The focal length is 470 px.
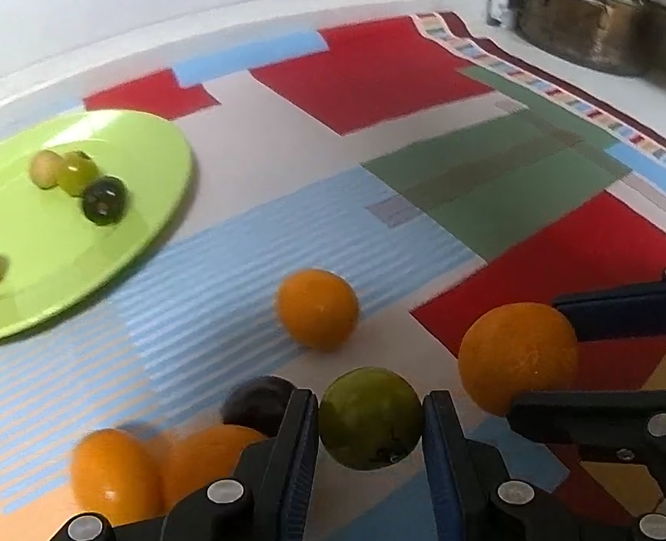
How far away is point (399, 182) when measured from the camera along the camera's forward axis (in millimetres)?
282

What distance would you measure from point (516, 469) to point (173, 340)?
0.151m

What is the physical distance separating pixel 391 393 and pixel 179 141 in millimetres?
230

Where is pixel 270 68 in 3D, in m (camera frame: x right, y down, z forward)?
(-0.061, -0.187, 0.408)

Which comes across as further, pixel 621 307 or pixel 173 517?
pixel 621 307

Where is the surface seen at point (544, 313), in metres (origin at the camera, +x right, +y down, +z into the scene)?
(0.067, 0.013, 0.139)

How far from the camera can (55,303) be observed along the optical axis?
0.188 m

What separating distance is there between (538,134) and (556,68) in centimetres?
20.1

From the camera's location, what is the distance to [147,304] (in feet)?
0.696

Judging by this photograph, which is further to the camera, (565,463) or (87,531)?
(565,463)

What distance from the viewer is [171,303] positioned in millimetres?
213

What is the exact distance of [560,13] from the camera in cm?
45.5

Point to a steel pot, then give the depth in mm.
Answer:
(579, 21), 445 mm

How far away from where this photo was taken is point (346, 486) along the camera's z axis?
153 millimetres

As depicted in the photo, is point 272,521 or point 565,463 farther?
point 565,463

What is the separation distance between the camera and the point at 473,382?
0.466 ft

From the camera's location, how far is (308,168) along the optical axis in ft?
0.959

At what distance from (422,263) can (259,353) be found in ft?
0.305
